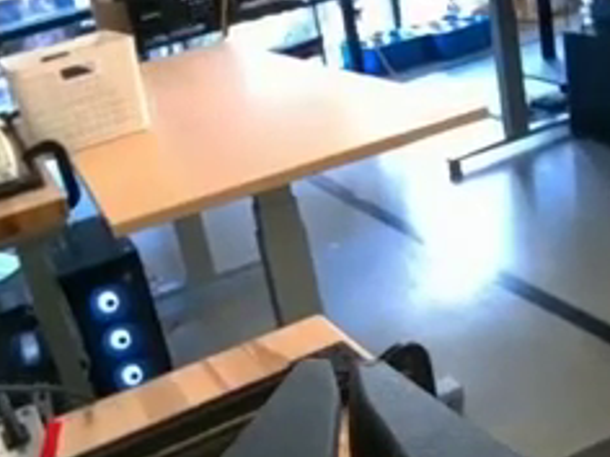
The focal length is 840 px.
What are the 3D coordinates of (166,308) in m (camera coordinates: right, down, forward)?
(-0.470, 0.272, 2.833)

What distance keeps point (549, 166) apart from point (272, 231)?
2.016 m

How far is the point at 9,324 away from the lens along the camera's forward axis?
252.8 cm

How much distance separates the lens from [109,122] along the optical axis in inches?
77.87

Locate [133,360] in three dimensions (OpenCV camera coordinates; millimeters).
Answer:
(-464, 355, 2241)

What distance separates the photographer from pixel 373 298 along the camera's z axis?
2.759 meters

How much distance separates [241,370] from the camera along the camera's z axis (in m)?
0.860

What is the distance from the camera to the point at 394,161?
155.52 inches

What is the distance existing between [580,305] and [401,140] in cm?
115.2

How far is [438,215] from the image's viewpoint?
3273mm

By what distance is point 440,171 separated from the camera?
3710 millimetres

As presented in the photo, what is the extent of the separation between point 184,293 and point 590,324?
4.382 ft

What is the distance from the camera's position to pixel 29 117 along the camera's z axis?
6.314 feet

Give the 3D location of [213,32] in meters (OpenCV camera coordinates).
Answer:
(-0.418, -0.886, 3.835)

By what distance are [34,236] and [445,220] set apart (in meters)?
1.917

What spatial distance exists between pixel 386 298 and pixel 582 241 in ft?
2.244

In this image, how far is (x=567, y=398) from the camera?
2.068 meters

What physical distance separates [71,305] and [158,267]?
39.44 inches
